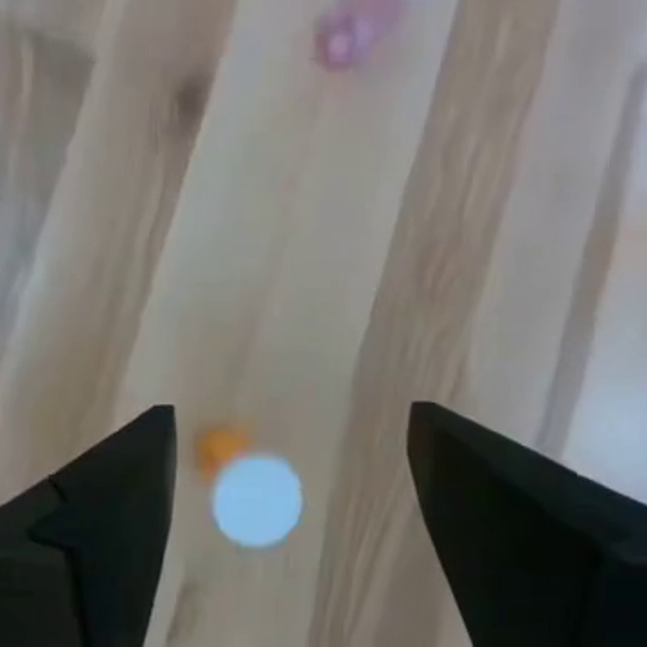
Operator: how much the gripper must go left-right, up-down and front-back for touching the pink bottle at (335, 45) (centimeters)?
Robot: Right by 3 cm; up by 8 cm; forward by 16 cm.
